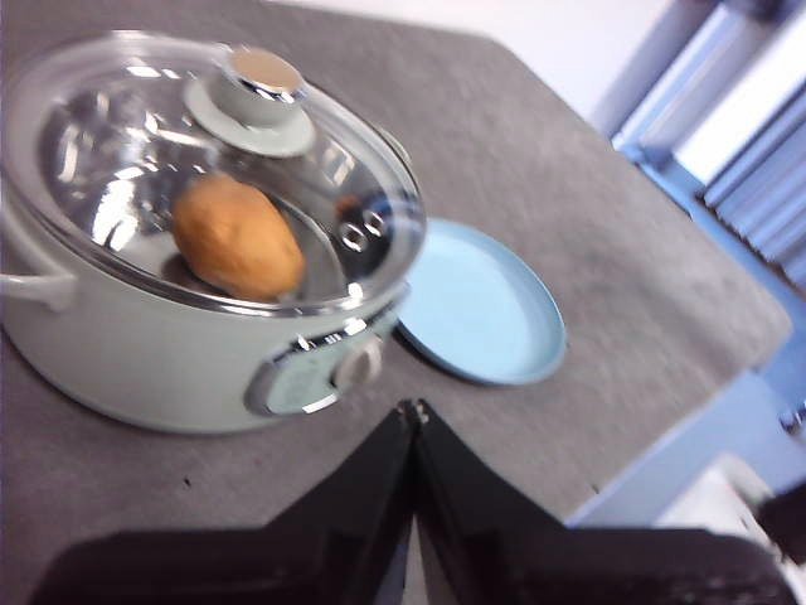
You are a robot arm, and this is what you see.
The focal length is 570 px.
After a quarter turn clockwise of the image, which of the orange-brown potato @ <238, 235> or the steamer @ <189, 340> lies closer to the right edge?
the orange-brown potato
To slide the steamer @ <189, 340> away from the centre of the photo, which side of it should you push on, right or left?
right
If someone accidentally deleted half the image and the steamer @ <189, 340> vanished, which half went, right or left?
left
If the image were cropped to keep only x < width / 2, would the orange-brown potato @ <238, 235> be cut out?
no
